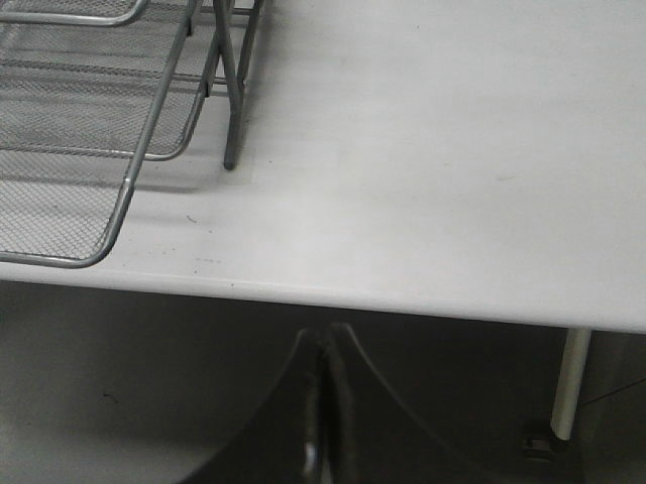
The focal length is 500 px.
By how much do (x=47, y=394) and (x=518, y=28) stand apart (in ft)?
3.740

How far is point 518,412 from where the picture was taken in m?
0.999

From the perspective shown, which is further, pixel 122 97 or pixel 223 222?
pixel 122 97

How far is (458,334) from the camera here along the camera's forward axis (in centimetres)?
100.0

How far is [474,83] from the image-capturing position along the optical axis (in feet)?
1.627

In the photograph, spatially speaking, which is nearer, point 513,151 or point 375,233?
point 375,233

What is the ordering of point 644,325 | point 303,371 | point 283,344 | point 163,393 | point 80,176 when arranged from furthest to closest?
point 163,393 > point 283,344 > point 80,176 > point 644,325 > point 303,371

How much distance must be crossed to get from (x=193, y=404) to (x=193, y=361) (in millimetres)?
90

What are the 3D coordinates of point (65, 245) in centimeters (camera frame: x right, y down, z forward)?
(-21.0, 1.2, 41.2)

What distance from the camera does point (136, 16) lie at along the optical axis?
1.004ft

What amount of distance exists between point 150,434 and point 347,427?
3.690 feet

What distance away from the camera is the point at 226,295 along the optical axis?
1.304 feet

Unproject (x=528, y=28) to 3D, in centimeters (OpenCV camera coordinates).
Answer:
(22.1, -21.4, 53.3)

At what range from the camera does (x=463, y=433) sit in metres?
0.998

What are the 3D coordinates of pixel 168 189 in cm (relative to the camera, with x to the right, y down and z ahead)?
(-13.4, -3.6, 43.8)

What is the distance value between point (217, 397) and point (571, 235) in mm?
876

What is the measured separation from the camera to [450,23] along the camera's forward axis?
21.20 inches

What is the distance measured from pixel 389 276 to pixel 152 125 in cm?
20.7

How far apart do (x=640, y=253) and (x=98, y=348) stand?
1051 millimetres

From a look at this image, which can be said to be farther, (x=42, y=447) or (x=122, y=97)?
(x=42, y=447)

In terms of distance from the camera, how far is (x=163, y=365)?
1.106 metres

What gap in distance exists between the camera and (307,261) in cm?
40.4

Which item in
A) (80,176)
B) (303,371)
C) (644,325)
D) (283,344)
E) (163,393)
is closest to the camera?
(303,371)
